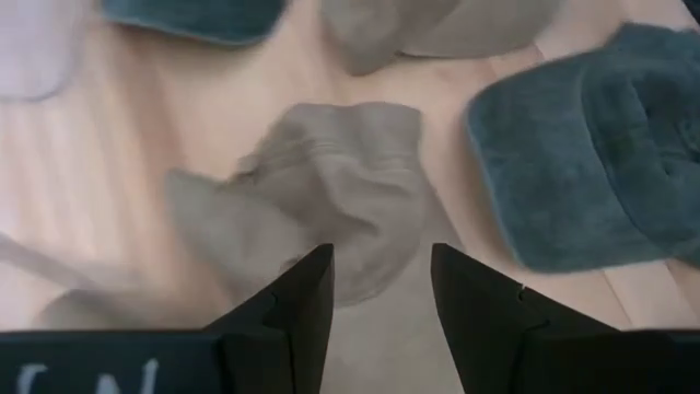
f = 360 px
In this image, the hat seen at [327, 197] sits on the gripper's left.
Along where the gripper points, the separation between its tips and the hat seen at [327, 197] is 4.1 in.
